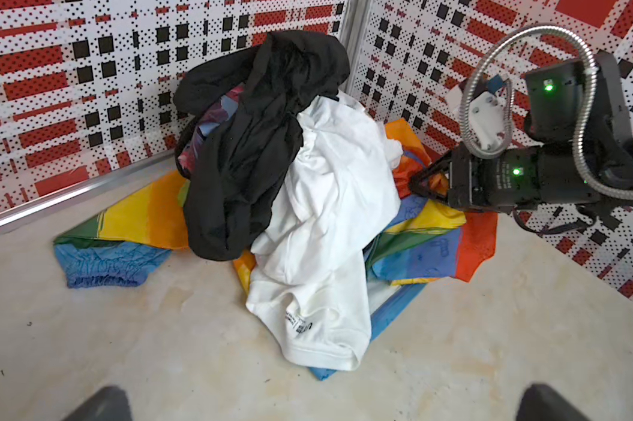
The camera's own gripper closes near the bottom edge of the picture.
end effector tip to the cloth seen at (297, 67) distance - 40.0 cm
